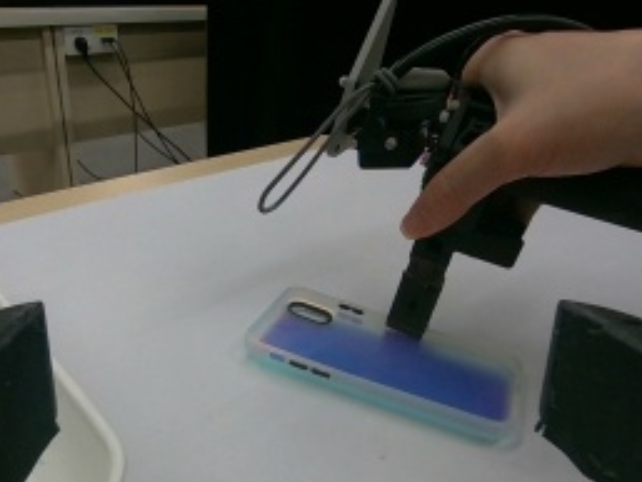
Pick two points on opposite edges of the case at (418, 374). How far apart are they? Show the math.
Actual size ≈ 15.2 cm
Endpoints: (261, 319), (513, 407)
Apparent size = √((513 - 261)² + (407 - 319)²) = 267 px
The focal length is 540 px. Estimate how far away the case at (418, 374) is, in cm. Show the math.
Distance from the camera = focal length × actual size / apparent size = 540 × 15.2 / 267 = 30.7 cm
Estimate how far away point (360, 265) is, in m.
0.422
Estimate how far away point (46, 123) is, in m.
1.730
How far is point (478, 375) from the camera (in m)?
0.308
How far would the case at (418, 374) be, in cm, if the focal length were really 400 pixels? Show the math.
Distance from the camera = focal length × actual size / apparent size = 400 × 15.2 / 267 = 22.8 cm
